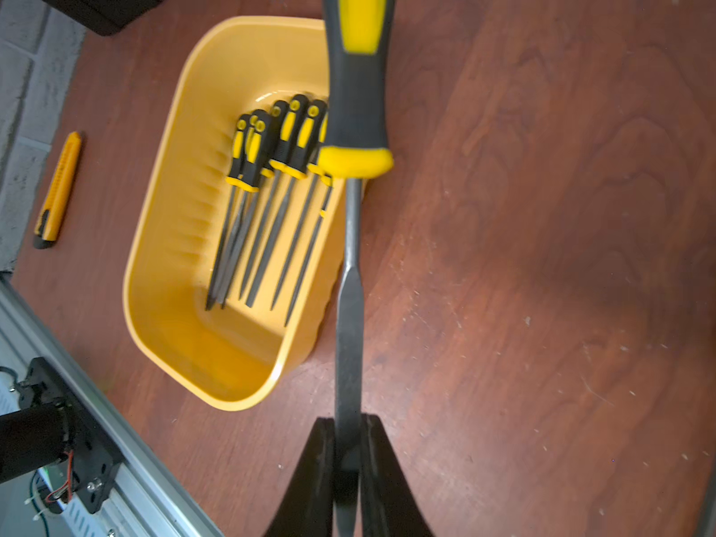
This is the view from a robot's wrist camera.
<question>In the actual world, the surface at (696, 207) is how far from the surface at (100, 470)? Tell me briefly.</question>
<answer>Approximately 54.0 cm.</answer>
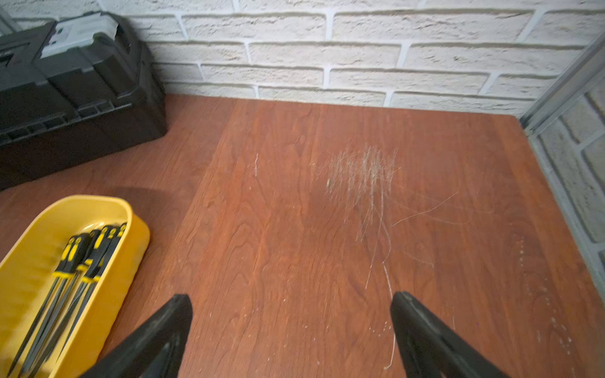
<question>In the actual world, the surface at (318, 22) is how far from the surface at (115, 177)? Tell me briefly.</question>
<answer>Approximately 48.2 cm.</answer>
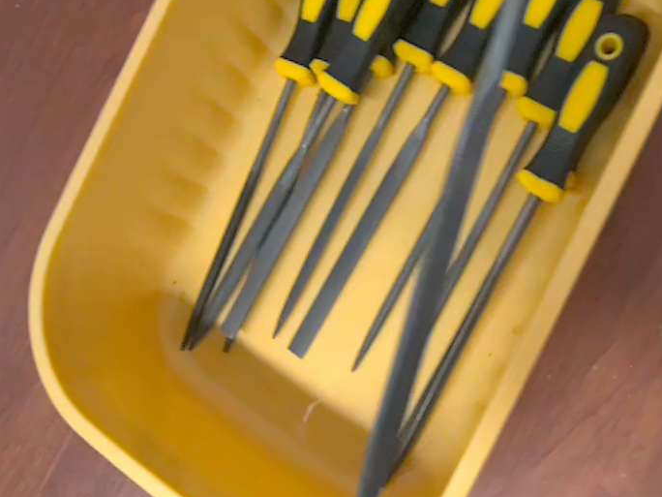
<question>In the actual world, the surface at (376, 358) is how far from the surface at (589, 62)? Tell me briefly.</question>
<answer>Approximately 12.8 cm.</answer>
